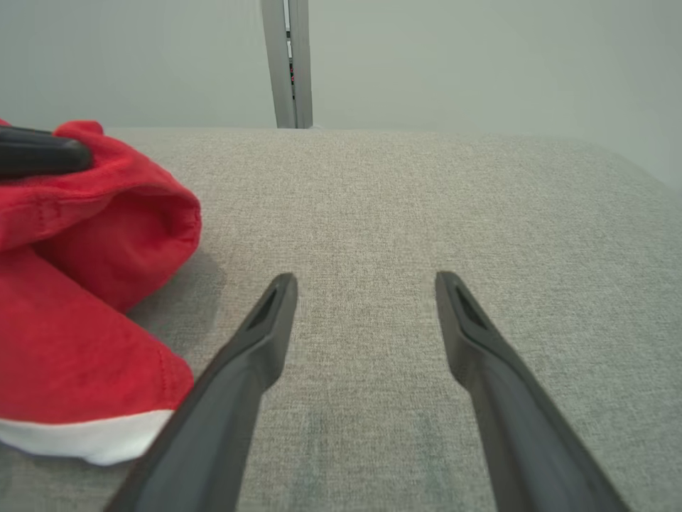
Depth of the point at [457, 85] from the viewer? Answer: About 56.9cm.
Depth of the point at [257, 176] from the viewer? Answer: About 26.4cm.
Depth of the point at [489, 406] from the viewer? Answer: About 7.0cm.
Depth of the point at [477, 479] from the viewer? Answer: About 12.8cm.
